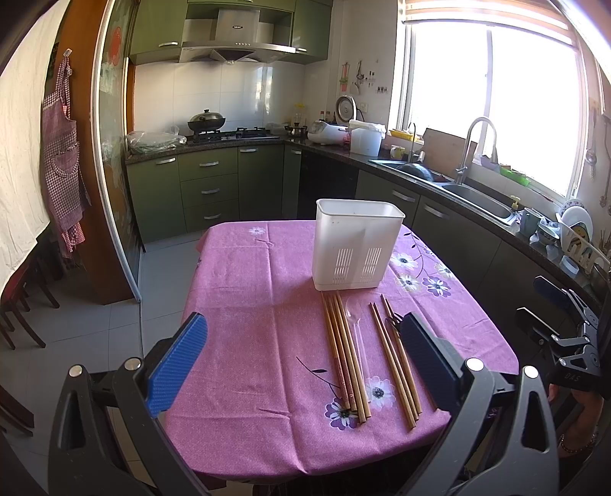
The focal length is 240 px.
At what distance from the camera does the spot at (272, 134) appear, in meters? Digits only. 1.992
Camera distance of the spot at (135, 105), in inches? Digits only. 53.6
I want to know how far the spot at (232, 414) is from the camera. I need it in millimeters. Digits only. 225
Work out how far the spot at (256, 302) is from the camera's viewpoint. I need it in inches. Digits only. 15.4
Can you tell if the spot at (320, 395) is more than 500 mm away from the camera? No.
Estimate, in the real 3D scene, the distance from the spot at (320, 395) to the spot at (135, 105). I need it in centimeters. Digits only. 235.7
